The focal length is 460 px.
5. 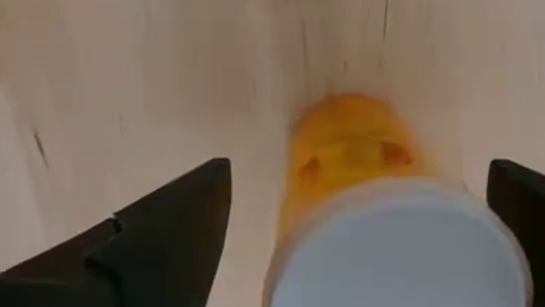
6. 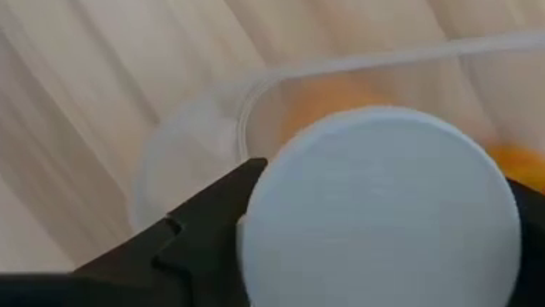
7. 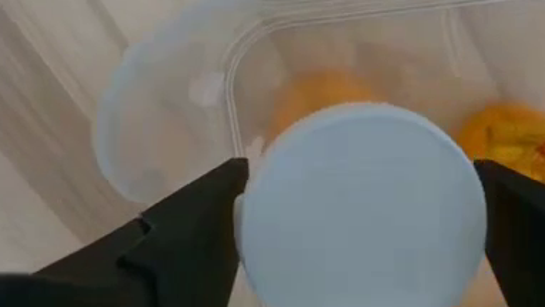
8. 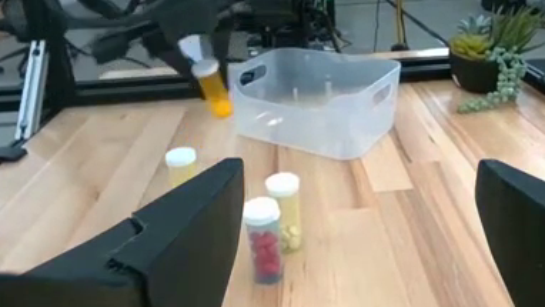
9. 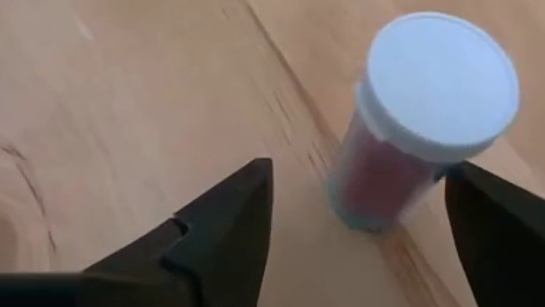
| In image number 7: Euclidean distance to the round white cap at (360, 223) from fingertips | 2.3 centimeters |
